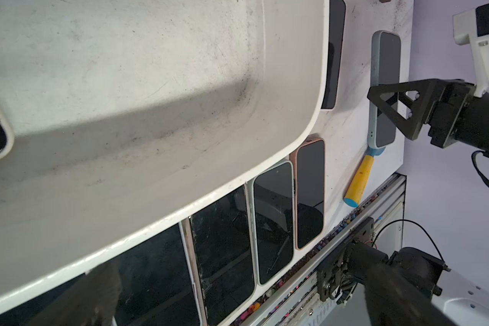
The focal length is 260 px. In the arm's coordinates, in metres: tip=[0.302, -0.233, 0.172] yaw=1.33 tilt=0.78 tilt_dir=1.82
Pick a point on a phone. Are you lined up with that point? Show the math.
Phone: at (272, 186)
Spot straight below the gripper: (159, 209)
Error right in the image ≈ 0.174 m
Error up in the image ≈ -0.044 m, after correcting for the viewing angle (in raw pixels, the point is above the landing spot)
Image right, in the arm's axes = (cos(yaw), sin(yaw)) = (cos(1.33), sin(1.33)) = (0.238, 0.971)
Image up, in the arm's axes = (-sin(yaw), cos(yaw)) = (-0.971, 0.238)
Move = error right * image right + error up * image up = 0.174 * (0.238, 0.971) + (-0.044) * (-0.971, 0.238) = (0.084, 0.158) m
New position = tip + move = (0.302, -0.233) + (0.084, 0.158) = (0.386, -0.075) m
Distance to move = sqrt(0.084^2 + 0.158^2) = 0.179 m
Lined up (within 0.02 m)? 0.179 >= 0.02, so no
